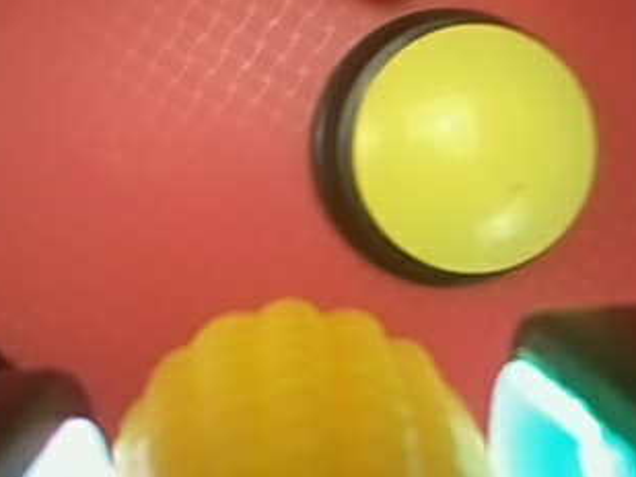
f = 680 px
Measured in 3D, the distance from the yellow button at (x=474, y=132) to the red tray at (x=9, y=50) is 0.146 meters.
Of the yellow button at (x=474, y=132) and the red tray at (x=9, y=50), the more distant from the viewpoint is the red tray.
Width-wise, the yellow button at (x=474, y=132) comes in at 0.069 meters.
